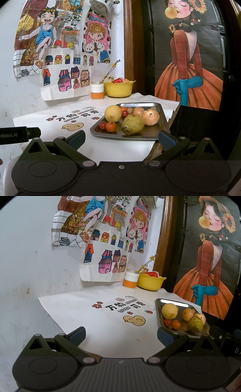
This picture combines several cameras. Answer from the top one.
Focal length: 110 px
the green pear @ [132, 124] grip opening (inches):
2.0
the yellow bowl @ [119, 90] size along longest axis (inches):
6.7
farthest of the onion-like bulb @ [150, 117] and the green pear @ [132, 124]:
onion-like bulb
